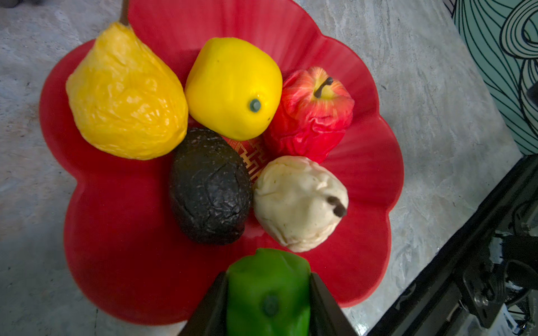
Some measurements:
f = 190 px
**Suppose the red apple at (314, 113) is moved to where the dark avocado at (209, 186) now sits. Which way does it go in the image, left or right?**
left

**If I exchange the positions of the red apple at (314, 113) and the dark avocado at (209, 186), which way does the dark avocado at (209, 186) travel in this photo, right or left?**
right

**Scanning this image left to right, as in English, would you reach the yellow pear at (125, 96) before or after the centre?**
before

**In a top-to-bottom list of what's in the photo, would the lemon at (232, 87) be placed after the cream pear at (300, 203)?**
no

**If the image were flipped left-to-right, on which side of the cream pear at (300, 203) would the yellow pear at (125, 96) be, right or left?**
right

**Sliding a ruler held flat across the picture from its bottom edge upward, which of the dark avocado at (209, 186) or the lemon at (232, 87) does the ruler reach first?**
the dark avocado

